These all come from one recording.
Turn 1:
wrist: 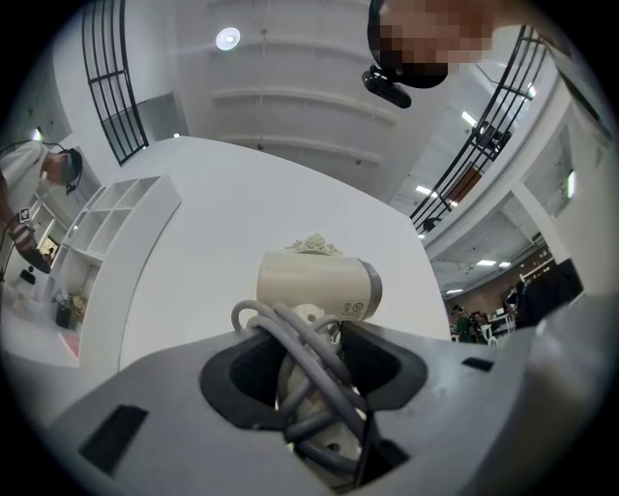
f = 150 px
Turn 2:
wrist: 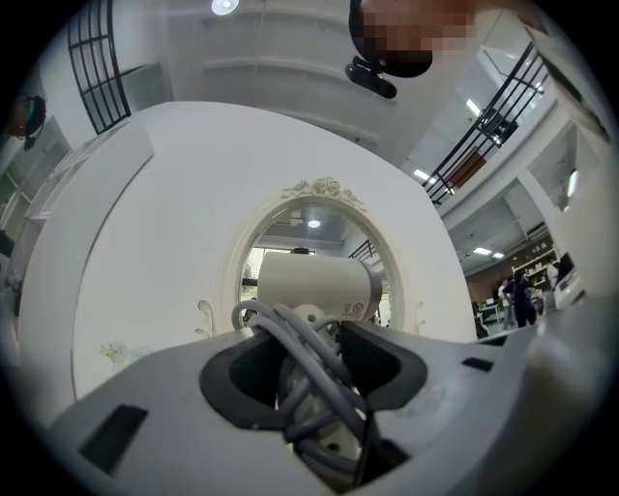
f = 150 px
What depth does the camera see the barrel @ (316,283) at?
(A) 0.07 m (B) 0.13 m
(B) 0.13 m
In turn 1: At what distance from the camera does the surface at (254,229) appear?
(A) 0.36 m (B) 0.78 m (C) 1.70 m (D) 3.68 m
(B) 0.78 m
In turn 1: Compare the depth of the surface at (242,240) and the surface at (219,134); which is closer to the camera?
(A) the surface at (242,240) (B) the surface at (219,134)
(A) the surface at (242,240)
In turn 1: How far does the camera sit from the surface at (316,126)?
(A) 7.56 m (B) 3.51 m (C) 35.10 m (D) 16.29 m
(B) 3.51 m
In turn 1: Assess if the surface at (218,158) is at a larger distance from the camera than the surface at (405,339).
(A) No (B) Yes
(B) Yes
